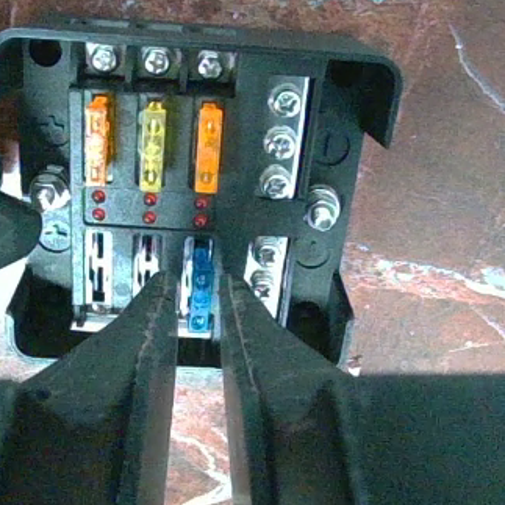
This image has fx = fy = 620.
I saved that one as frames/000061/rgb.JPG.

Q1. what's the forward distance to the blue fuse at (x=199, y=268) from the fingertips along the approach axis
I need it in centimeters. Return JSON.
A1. {"estimate_cm": 0.6}

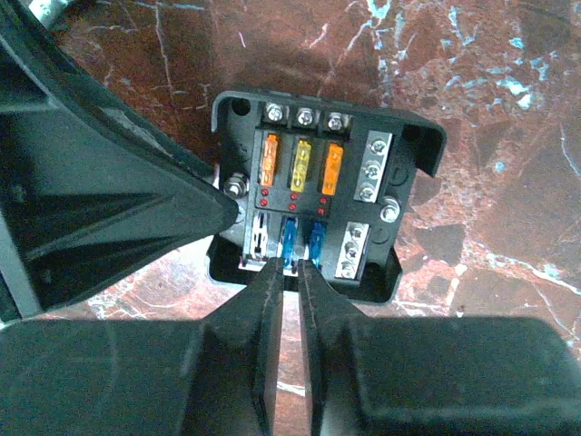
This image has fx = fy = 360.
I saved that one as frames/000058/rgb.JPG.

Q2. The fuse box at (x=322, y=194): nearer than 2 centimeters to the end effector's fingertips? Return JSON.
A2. {"estimate": false}

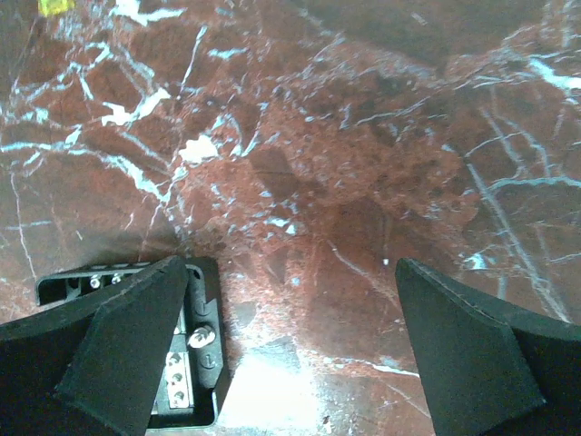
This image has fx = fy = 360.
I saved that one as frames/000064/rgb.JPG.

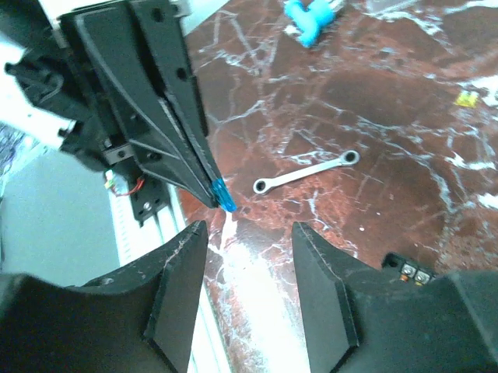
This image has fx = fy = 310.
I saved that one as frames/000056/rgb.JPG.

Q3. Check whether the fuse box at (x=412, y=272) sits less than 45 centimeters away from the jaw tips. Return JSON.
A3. {"estimate": true}

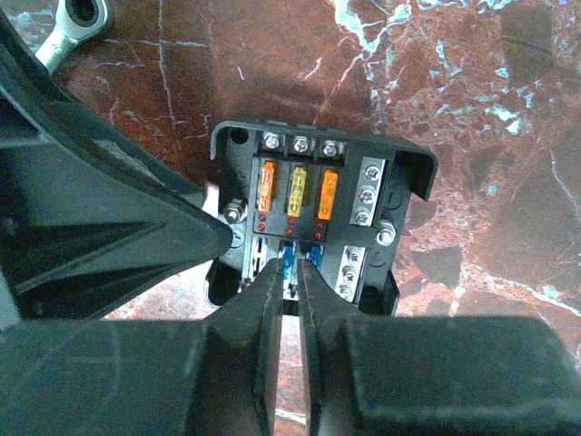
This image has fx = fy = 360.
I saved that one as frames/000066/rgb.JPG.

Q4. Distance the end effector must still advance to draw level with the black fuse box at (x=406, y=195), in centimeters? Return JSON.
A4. {"estimate_cm": 3.0}

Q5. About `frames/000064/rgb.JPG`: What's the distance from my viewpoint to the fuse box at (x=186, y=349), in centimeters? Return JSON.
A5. {"estimate_cm": 18.5}

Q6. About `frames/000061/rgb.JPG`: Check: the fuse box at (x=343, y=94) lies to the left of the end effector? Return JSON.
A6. {"estimate": false}

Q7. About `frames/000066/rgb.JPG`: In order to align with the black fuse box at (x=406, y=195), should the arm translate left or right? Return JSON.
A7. {"estimate": "right"}

